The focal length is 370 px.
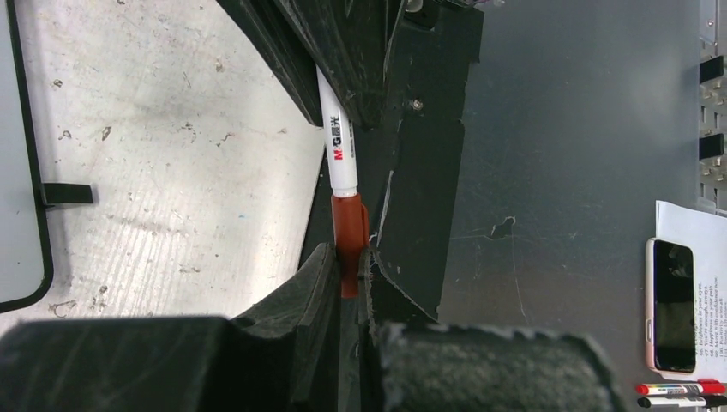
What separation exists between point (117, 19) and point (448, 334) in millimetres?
340

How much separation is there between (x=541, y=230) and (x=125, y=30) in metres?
0.414

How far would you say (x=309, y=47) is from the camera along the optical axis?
0.108 m

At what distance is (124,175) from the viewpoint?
0.262 metres

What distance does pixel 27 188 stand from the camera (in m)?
0.222

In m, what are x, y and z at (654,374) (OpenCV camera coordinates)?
(0.340, 0.189, 0.424)

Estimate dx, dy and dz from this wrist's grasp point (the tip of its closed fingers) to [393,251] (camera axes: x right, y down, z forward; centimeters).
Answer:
(3.3, 1.9, 17.6)

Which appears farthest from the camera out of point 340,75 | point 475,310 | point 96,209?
point 475,310

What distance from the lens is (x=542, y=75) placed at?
41.8 centimetres

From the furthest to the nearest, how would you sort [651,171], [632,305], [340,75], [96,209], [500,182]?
1. [651,171]
2. [632,305]
3. [500,182]
4. [96,209]
5. [340,75]

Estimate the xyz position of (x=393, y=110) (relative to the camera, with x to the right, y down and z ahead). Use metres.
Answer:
(0.030, -0.093, 0.343)

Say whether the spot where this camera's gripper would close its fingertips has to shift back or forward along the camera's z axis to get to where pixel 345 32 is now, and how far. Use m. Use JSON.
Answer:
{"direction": "back", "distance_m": 0.043}

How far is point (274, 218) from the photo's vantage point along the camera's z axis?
29.5 centimetres

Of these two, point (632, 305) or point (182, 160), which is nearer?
point (182, 160)

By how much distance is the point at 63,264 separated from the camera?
242mm

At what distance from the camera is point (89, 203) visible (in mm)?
251

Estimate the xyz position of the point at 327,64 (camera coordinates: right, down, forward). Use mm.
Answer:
(-10, -43, 110)

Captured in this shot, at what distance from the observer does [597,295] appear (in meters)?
0.408

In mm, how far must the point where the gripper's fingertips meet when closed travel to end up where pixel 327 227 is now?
162

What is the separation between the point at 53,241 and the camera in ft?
0.793

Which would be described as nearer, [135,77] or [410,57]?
[135,77]

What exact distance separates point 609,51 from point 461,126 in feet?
0.870

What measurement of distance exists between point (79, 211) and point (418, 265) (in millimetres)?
262

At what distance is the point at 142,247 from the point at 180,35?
16.5 cm

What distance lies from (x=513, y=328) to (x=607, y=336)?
0.433 feet

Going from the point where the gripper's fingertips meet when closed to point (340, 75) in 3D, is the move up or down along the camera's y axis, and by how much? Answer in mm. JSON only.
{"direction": "up", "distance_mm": 58}

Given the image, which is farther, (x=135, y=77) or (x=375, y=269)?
(x=135, y=77)
